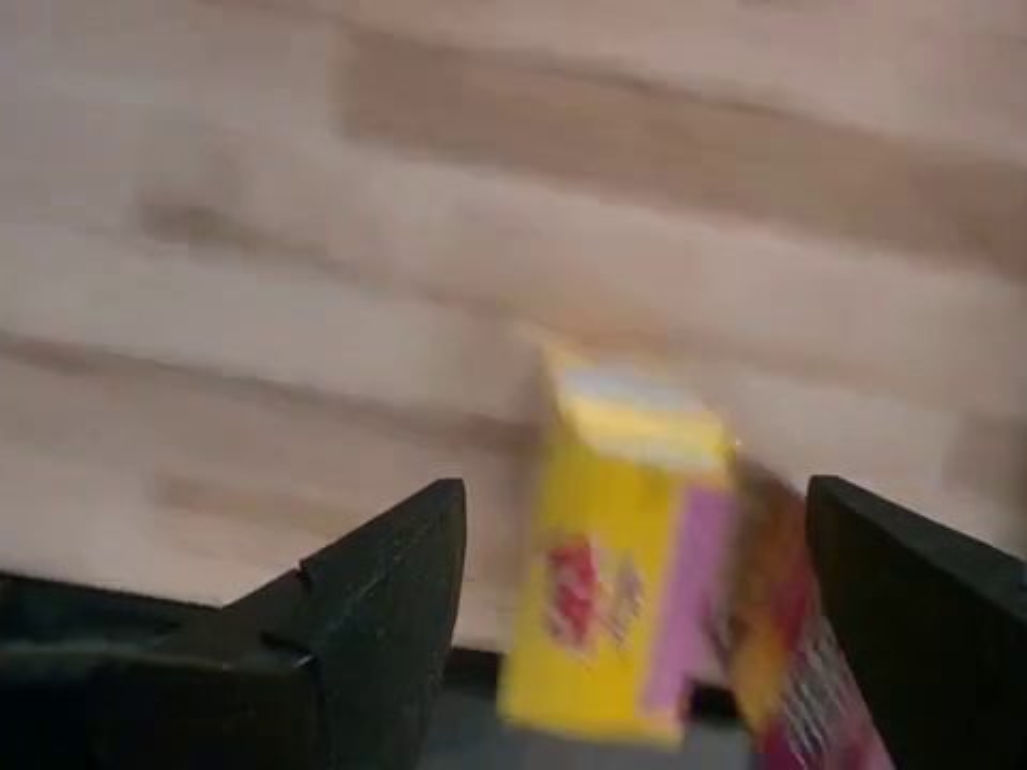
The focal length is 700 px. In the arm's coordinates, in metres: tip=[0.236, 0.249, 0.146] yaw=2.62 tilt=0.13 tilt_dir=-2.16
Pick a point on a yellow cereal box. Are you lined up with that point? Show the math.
Yellow cereal box: pixel (630, 537)
Where the gripper would land: (625, 447)
Error right in the image ≈ 0.001 m
Error up in the image ≈ -0.018 m
Image right, in the arm's axes = (cos(yaw), sin(yaw)) = (cos(2.62), sin(2.62)) = (-0.867, 0.498)
Image up, in the arm's axes = (-sin(yaw), cos(yaw)) = (-0.498, -0.867)
Move = error right × image right + error up × image up = 0.001 × (-0.867, 0.498) + (-0.018) × (-0.498, -0.867) = (0.008, 0.016) m
Goal = tip + move = (0.236, 0.249) + (0.008, 0.016) = (0.244, 0.265) m
Length of the move = √(0.008² + 0.016²) = 0.018 m
Lined up (within 0.02 m)? 0.018 < 0.02, so yes
